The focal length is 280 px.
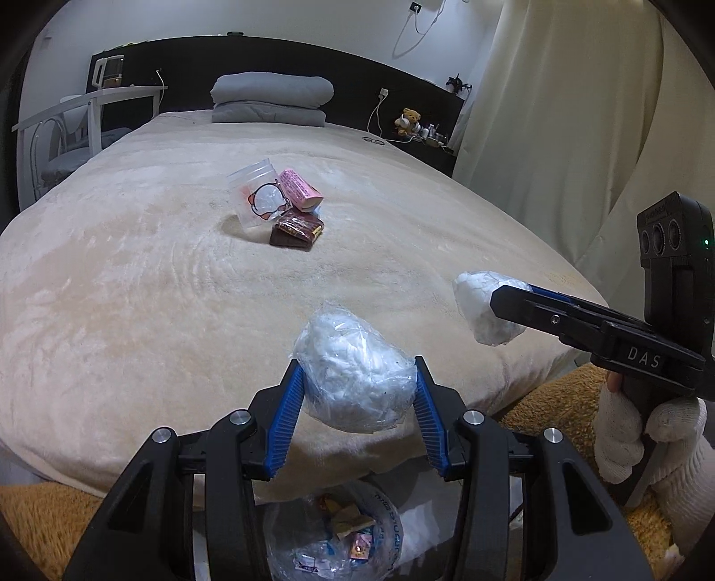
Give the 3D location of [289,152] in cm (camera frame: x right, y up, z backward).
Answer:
(-18.2, 38.2, -63.8)

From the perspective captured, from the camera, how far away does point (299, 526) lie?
1.391 feet

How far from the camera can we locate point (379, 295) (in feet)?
1.031

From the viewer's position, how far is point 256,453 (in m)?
0.066

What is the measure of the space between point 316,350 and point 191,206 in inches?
13.69

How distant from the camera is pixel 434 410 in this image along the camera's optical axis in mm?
84

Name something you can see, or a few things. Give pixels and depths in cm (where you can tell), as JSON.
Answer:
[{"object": "crumpled clear plastic wad", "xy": [352, 380]}, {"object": "brown wrapper", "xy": [295, 230], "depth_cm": 31.0}, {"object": "clear bag", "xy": [332, 532]}, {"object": "folded grey duvet", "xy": [269, 98], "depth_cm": 114.1}, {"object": "orange rug", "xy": [44, 514]}, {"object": "beige bed", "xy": [133, 289], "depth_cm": 20.7}]

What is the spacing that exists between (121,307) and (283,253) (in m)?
0.193

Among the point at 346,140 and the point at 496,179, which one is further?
the point at 496,179

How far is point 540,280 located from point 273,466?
62.0cm

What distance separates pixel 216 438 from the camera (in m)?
0.066

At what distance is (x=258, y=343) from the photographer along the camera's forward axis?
223 millimetres

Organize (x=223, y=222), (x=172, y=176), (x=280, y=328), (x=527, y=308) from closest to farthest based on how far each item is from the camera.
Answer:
(x=527, y=308)
(x=280, y=328)
(x=223, y=222)
(x=172, y=176)

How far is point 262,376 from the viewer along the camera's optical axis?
0.663ft

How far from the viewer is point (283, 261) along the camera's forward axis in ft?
0.993

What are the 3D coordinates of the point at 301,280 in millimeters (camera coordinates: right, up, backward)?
(-61, 19, -291)

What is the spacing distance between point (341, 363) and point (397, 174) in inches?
31.80

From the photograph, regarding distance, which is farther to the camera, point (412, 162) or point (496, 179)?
point (496, 179)
